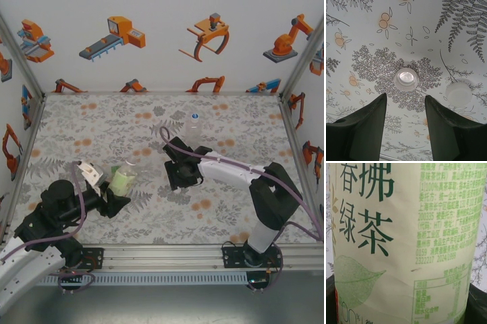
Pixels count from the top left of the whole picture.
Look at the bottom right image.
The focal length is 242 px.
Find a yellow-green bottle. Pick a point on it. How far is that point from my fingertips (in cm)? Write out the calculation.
Where the fingertips would meet: pixel (398, 274), depth ≈ 14.9 cm
Yellow-green bottle: pixel (404, 249), depth ≈ 7.2 cm
Ahead = object depth - fingertip depth = 7.2 - 14.9 = -7.7 cm
Right of the fingertips ≈ 0.1 cm
Down from the fingertips ≈ -1.7 cm
Distance = sqrt(ahead^2 + right^2 + down^2) = sqrt((-7.7)^2 + 0.1^2 + (-1.7)^2) = 7.9 cm
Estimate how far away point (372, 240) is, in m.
0.073
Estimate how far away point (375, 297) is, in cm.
7.9
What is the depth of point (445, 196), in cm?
6.8
